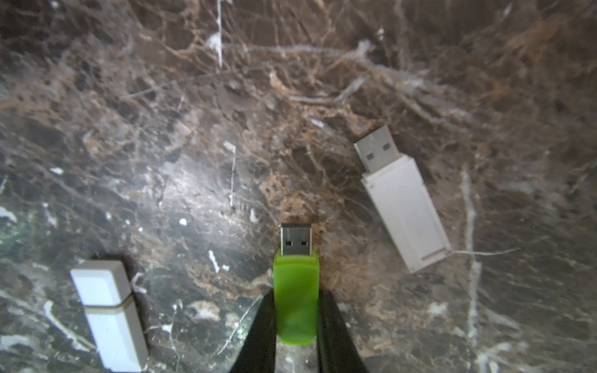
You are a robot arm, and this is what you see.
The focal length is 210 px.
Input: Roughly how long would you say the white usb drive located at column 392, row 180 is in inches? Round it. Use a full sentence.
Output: The physical length of the white usb drive located at column 392, row 180 comes to roughly 2 inches.
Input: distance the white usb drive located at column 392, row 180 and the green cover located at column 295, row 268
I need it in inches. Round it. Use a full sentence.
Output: Taking depth into account, the white usb drive located at column 392, row 180 and the green cover located at column 295, row 268 are 2 inches apart.
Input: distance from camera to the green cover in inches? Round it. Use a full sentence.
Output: Judging by eye, the green cover is 3 inches from the camera.
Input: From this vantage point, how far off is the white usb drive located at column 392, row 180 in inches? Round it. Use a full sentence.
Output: The depth of the white usb drive located at column 392, row 180 is 3 inches.
